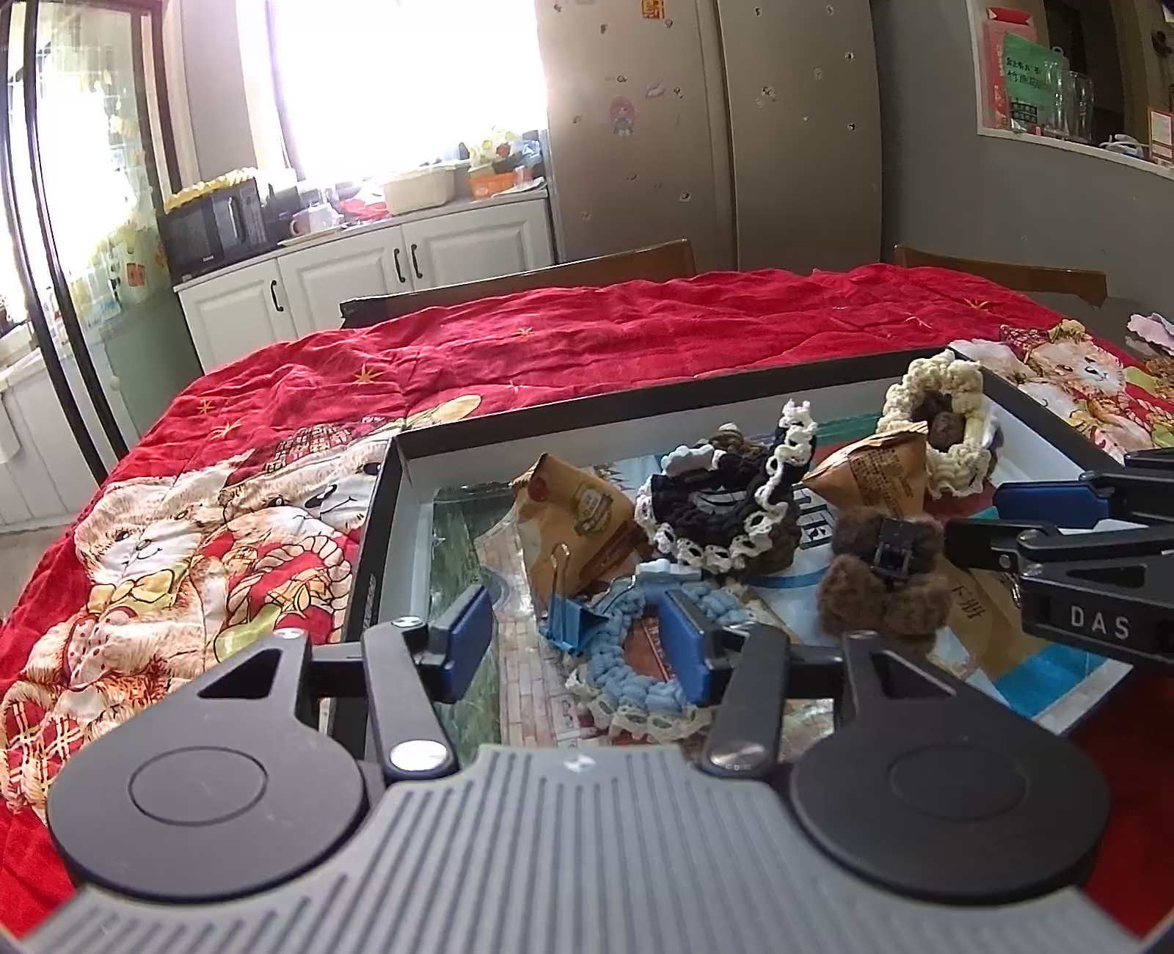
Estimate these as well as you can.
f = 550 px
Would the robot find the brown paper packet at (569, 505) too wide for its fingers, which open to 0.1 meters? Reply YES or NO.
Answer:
NO.
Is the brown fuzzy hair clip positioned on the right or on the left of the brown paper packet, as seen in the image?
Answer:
right
